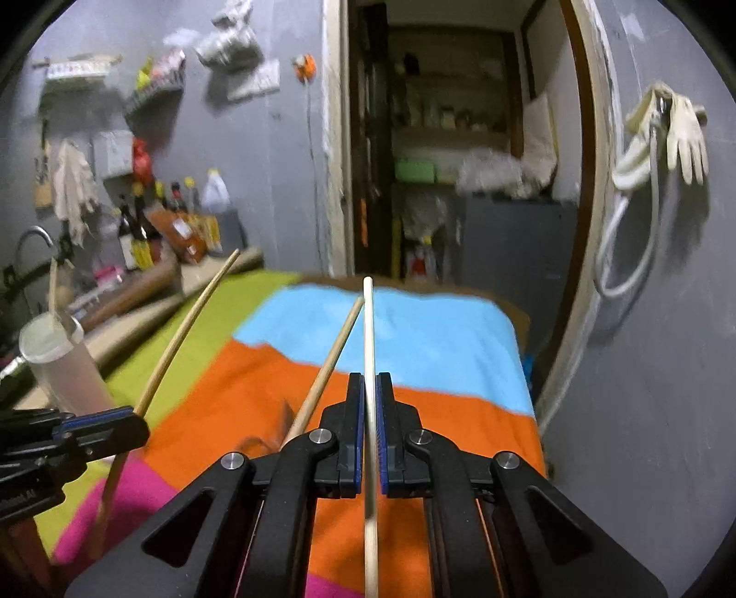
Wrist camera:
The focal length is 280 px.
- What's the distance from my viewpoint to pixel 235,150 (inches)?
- ~25.7 in
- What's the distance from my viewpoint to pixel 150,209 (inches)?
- ~22.8 in
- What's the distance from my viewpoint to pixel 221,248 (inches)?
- ~27.0 in
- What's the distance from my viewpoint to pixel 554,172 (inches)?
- ~41.3 in
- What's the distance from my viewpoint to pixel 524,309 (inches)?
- ~40.8 in
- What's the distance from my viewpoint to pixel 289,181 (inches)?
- ~26.4 in
